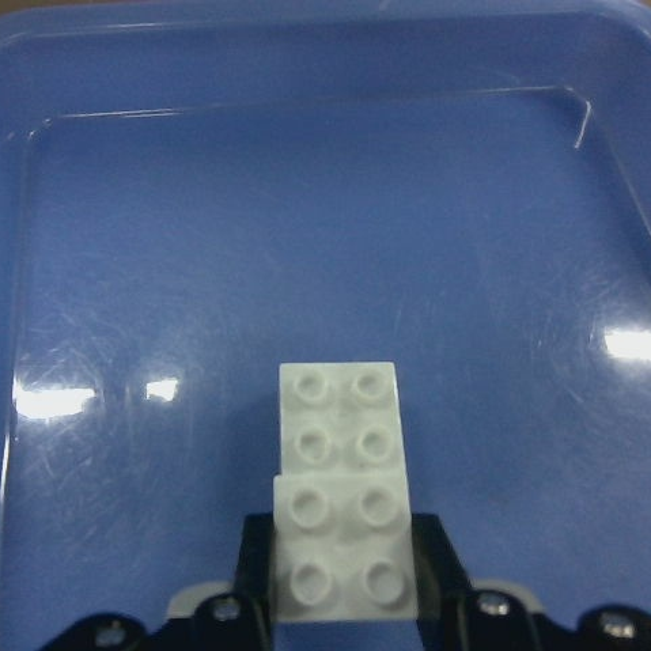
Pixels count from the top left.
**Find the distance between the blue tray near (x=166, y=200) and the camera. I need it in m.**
0.221 m

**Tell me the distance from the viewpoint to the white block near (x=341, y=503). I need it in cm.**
15.3 cm

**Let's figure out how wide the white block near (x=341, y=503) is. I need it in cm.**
3.2 cm

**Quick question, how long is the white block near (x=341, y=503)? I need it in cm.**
6.3 cm

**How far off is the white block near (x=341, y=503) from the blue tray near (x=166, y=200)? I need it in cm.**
12.5 cm

